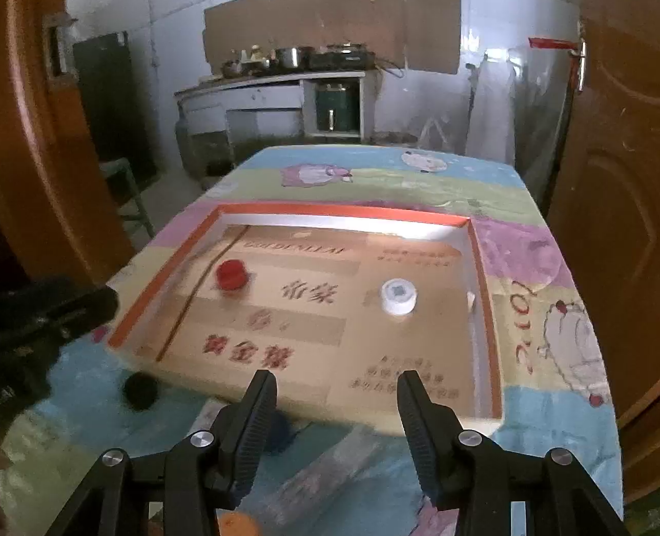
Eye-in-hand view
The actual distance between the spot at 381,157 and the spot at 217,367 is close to 0.473 m.
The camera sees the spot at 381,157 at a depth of 0.559 m.
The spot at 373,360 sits 0.223 m from the camera.
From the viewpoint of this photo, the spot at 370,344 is 0.234 m away.
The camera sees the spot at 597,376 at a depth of 0.186 m.
